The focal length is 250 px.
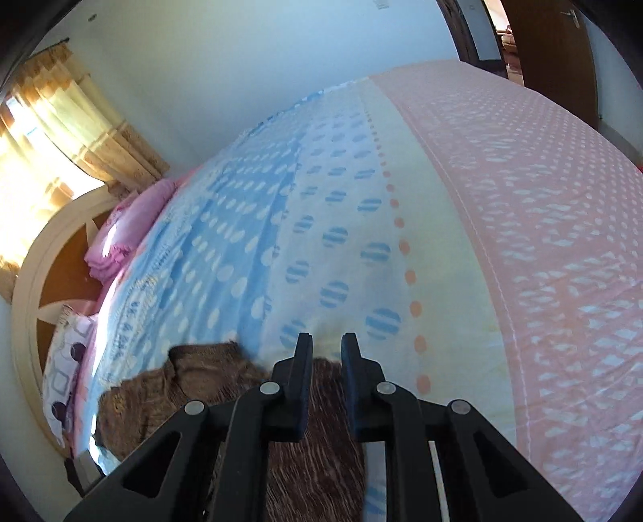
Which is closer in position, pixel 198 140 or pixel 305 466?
pixel 305 466

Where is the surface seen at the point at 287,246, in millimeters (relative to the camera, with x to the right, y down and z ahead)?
(-44, -37, 301)

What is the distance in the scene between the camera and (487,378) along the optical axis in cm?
12.9

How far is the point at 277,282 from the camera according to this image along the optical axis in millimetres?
274

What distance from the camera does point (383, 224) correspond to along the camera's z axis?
25.0cm

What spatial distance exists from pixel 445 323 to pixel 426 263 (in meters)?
0.059

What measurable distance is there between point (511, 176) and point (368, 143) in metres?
0.244

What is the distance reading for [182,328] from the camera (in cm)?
33.4

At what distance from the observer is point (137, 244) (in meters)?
0.859

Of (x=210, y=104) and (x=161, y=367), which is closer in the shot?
(x=161, y=367)

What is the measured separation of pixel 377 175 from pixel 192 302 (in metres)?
0.337

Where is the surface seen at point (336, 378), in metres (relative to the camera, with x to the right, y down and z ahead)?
(0.009, 0.073, 0.168)

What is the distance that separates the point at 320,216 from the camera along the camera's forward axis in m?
0.306

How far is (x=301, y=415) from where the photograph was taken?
66 mm

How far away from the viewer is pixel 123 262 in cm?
84.4

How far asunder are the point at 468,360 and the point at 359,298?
4.20 inches

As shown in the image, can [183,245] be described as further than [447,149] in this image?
Yes
